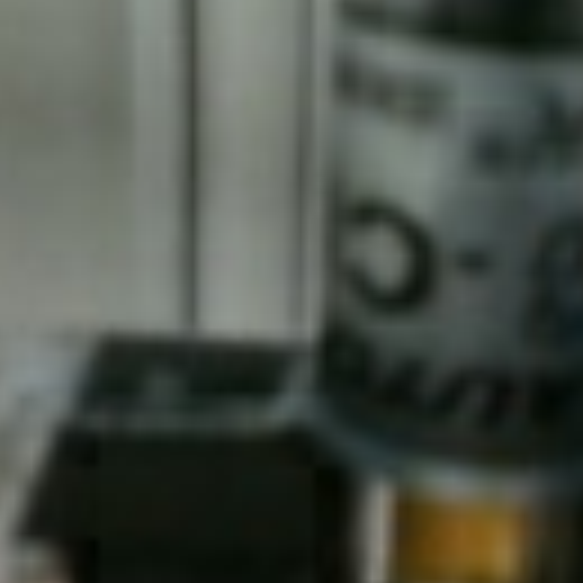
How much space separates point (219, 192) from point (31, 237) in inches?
1.08

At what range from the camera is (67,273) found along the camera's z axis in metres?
0.14

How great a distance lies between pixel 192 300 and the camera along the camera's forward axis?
0.13 metres

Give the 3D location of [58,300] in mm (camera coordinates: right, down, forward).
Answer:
(-24, 1, 144)

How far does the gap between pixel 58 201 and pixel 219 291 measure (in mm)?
23

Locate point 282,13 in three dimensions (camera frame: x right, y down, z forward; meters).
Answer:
(-0.001, -0.024, 0.116)

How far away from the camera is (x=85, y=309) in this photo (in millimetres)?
144

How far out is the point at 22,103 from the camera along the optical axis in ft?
0.45

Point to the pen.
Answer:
[488,237]

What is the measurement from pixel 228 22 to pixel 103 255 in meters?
0.03

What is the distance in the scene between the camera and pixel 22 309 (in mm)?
145

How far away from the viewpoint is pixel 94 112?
0.444 ft

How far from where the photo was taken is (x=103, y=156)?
13.7 cm

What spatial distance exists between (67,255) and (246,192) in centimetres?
2.7

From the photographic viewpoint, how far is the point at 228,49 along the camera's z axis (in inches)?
4.63
